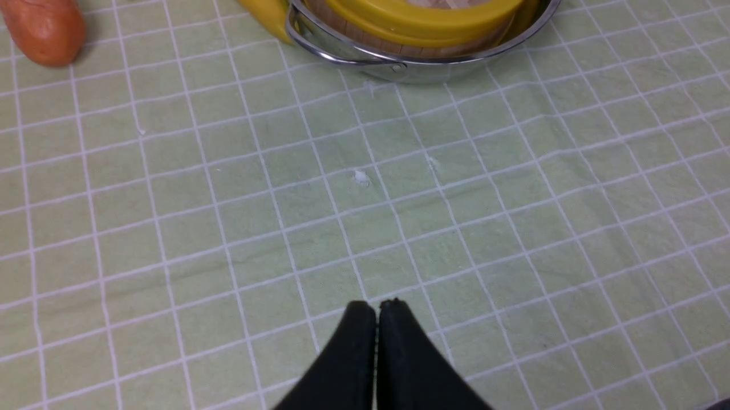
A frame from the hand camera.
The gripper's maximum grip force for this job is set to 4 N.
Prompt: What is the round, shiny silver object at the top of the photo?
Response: It is a metal bowl or pot with a handle on its side.

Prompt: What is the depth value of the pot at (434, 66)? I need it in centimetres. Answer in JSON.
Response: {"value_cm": 43}

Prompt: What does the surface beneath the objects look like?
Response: It is a pale green surface with a grid of white lines.

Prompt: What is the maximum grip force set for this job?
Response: The maximum grip force is set to 4 N.

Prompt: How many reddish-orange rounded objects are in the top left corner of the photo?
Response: There is one reddish-orange rounded object there.

